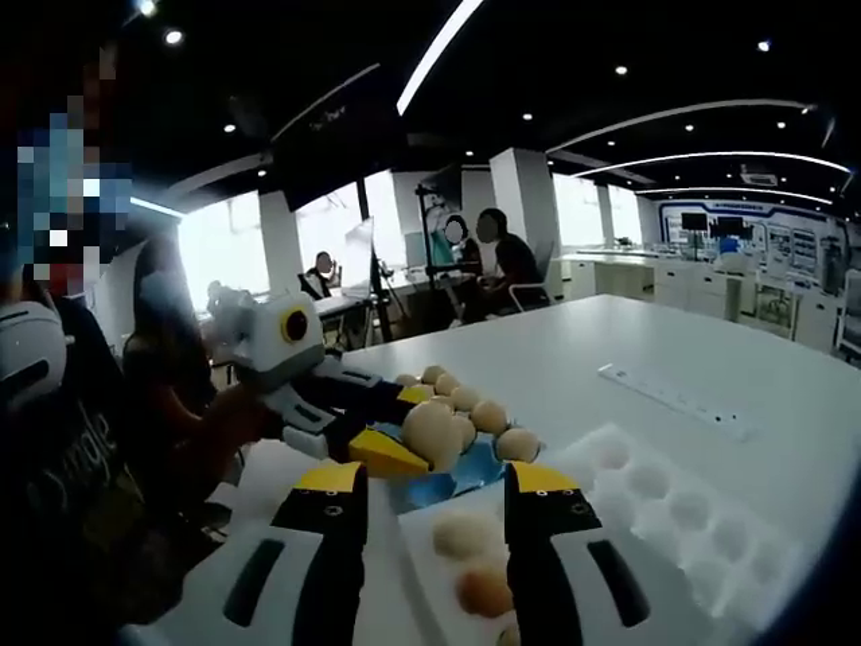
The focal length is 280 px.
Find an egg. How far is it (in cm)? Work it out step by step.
Location: (489, 416)
Edges: (471, 411), (506, 421)
Size in the image = sqrt((506 - 471)**2 + (421 - 411)**2) = 36 px
Actual size ~ 4.1 cm
Depth = focal length * actual size / size in the image = 280 * 4.1 / 36 = 31.9 cm
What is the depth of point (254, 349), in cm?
17.5
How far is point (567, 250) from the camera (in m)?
4.981
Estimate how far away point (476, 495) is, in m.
0.209
